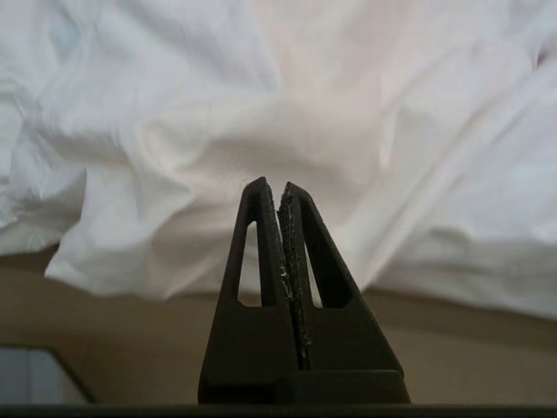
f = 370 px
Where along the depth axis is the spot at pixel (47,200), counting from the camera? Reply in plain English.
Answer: The distance from the camera to the spot at pixel (47,200) is 0.23 m.
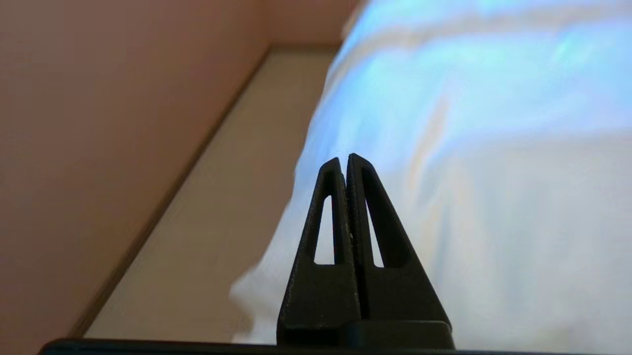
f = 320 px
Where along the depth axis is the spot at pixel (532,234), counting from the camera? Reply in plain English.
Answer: The distance from the camera to the spot at pixel (532,234) is 0.29 m.
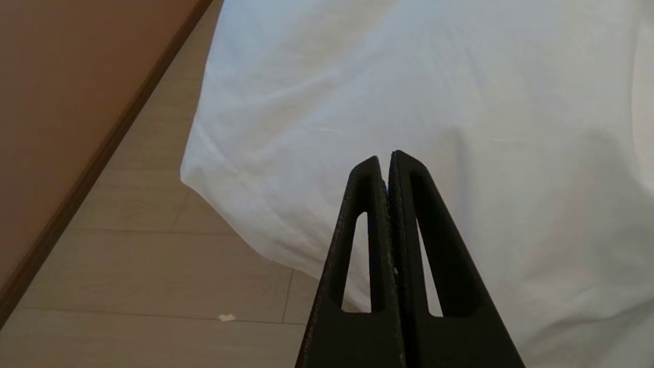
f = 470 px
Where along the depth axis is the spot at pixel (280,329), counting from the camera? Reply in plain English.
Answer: The distance from the camera to the spot at pixel (280,329) is 0.83 m.
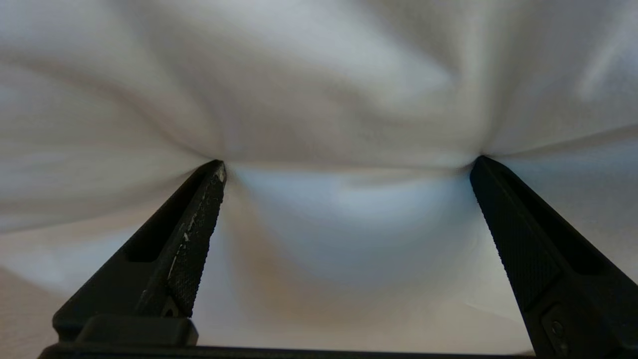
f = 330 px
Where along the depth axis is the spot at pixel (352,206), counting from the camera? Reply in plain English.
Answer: The distance from the camera to the spot at pixel (352,206) is 0.14 m.
